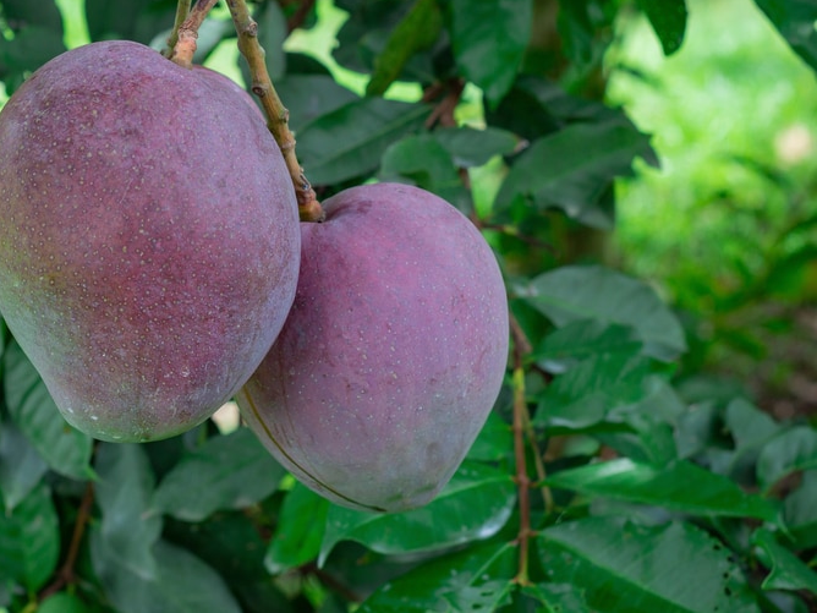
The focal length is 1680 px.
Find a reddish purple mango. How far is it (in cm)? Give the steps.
Location: (138, 236)
Edges: (105, 42), (171, 434)
Size in the image = sqrt((171 - 105)**2 + (434 - 42)**2) = 398 px
Physical size ~ 11.3 cm
Distance from the camera = focal length * physical size / size in the image = 1680 * 11.3 / 398 = 47.7 cm
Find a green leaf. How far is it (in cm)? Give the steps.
Location: (665, 488)
Edges: (553, 474), (776, 508)
Size in the image = sqrt((776 - 553)**2 + (508 - 474)**2) = 226 px
Physical size ~ 8.5 cm
Distance from the camera = focal length * physical size / size in the image = 1680 * 8.5 / 226 = 63.2 cm
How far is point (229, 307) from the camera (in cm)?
47.4
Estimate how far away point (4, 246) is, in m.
0.481
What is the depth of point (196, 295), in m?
0.472
